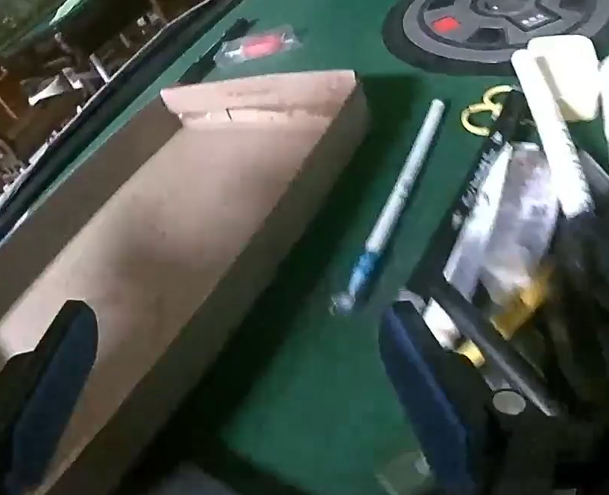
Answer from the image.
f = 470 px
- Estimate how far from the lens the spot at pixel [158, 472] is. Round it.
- approximately 0.18 meters
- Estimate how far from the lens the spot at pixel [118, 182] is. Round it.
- approximately 0.35 meters
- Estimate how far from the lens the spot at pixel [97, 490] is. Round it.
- approximately 0.16 meters
